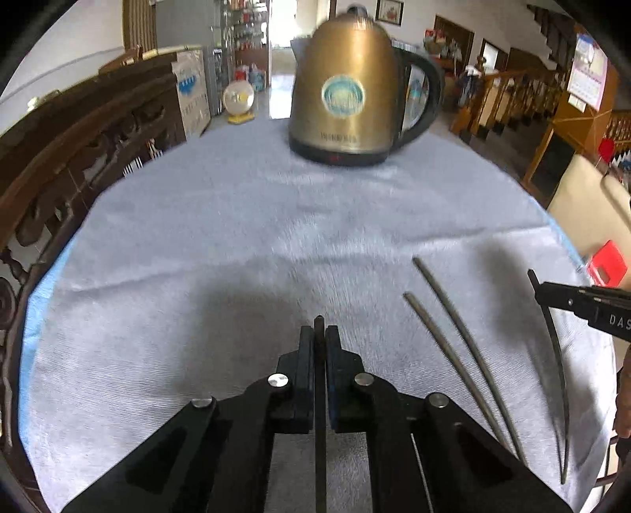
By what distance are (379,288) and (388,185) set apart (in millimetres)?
161

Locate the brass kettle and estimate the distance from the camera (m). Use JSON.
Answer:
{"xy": [347, 99], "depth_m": 0.240}

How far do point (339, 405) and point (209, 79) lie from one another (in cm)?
266.8

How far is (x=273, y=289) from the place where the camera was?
0.619 feet

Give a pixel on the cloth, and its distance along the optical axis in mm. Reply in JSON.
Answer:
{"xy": [237, 237], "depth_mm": 218}

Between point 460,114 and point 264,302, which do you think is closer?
point 264,302

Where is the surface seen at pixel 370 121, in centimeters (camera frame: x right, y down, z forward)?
(7.2, -19.5, 26.7)

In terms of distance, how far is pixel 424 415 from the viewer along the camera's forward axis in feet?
0.203

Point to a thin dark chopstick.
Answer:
(320, 434)

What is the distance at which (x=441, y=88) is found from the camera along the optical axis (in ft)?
0.748

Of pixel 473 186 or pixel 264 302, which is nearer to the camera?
pixel 264 302

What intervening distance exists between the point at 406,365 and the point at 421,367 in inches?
0.50

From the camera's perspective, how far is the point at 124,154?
32.8cm

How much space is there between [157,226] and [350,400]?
0.257m

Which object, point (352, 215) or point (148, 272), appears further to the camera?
point (352, 215)

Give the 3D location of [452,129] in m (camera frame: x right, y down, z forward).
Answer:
(1.735, -1.787, 2.314)

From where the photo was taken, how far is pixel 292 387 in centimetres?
7.5

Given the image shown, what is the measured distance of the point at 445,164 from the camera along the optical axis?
0.356m

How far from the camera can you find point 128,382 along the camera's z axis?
12.8 centimetres

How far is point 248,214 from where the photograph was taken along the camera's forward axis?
0.238 metres
